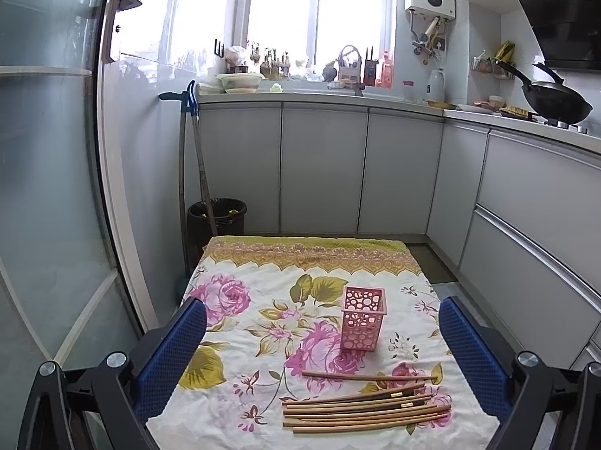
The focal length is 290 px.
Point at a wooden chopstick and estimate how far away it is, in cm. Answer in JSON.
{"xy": [310, 374], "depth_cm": 43.5}
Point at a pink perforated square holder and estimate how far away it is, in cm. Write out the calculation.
Location: (359, 330)
Endpoints: (343, 317), (382, 320)
Span in pixels = sqrt((382 - 343)^2 + (320 - 317)^2) = 39 px
True span ≈ 6.7 cm
Distance = focal length * true span / span in pixels = 290 * 6.7 / 39 = 49.8 cm
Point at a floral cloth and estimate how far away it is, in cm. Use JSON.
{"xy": [274, 320], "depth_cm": 56.0}
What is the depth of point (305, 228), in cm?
146.7
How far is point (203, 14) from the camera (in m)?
1.01
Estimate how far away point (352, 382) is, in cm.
42.5
